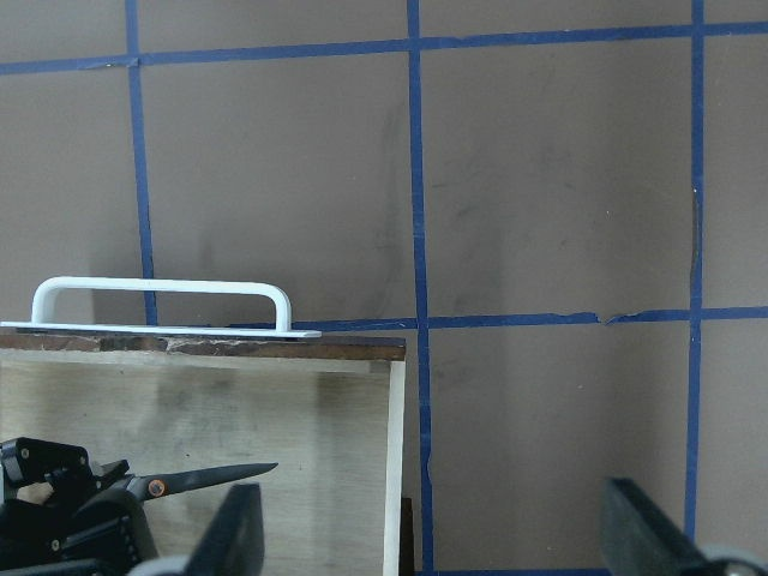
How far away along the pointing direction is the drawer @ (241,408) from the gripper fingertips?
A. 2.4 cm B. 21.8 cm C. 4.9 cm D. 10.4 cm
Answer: B
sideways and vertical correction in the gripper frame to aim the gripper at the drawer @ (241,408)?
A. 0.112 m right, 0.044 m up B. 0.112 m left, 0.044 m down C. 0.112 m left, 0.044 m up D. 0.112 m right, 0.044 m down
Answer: B
